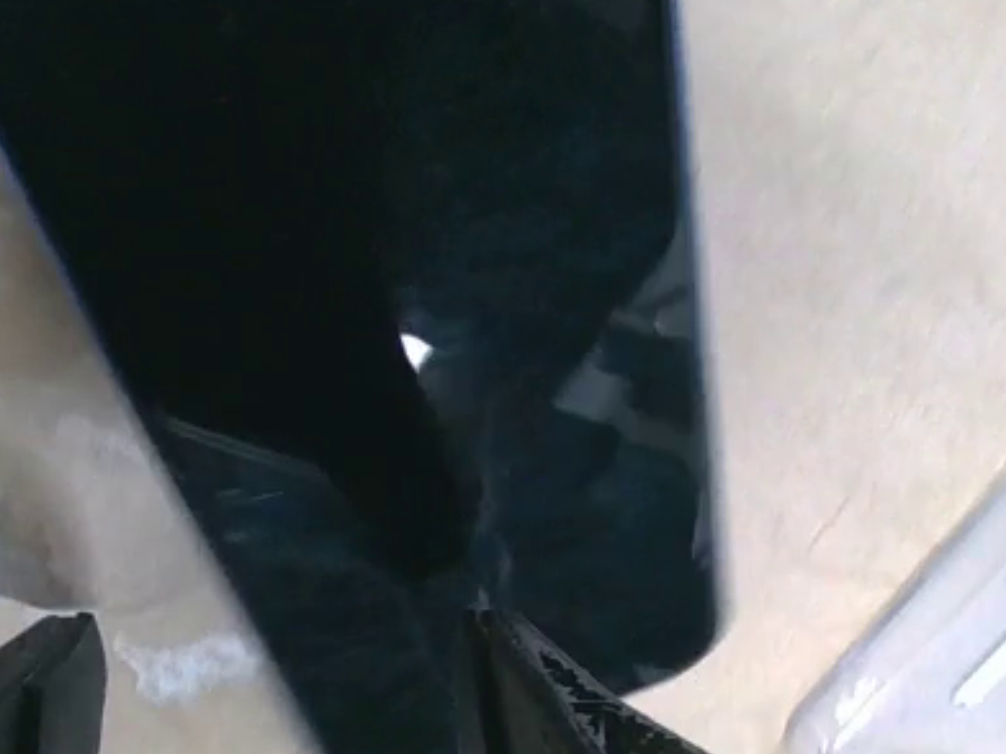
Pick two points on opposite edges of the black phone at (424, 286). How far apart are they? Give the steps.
Actual size ≈ 7.7 cm
Endpoints: (88, 317), (692, 262)
Size in the image = √((692 - 88)² + (317 - 262)²) = 606 px
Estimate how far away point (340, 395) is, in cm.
14.2
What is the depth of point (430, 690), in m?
0.178
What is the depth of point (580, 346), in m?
0.147
